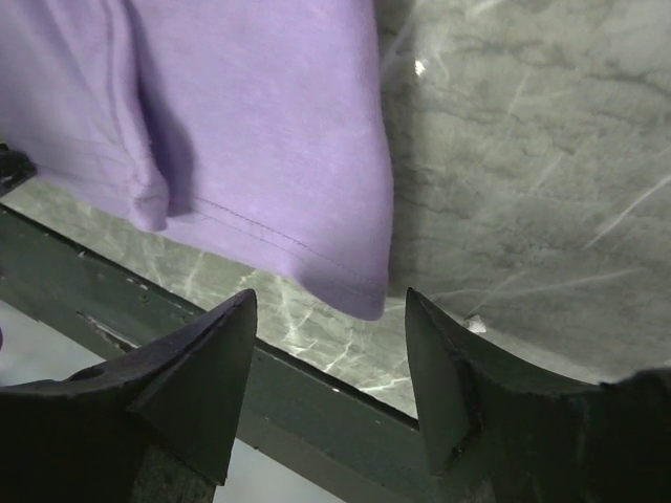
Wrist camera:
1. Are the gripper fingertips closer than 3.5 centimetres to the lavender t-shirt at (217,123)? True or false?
false
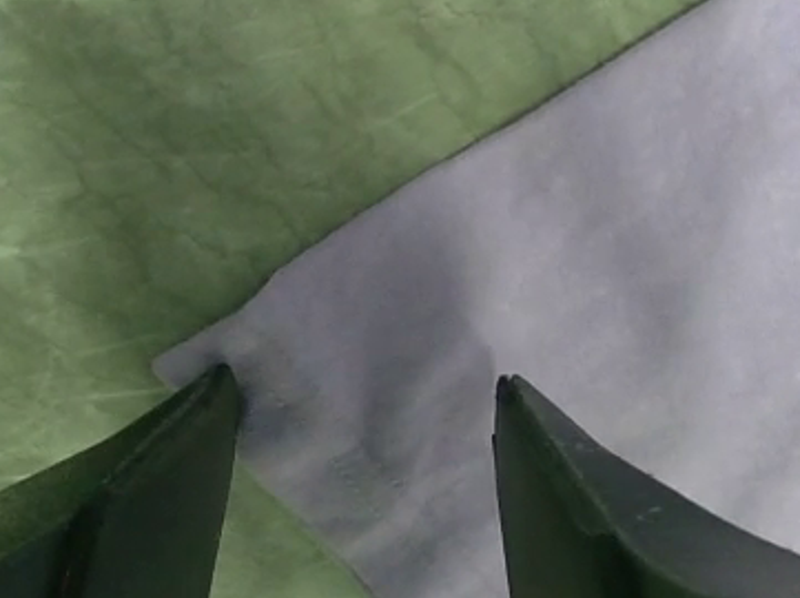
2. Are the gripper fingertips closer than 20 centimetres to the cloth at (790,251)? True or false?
true
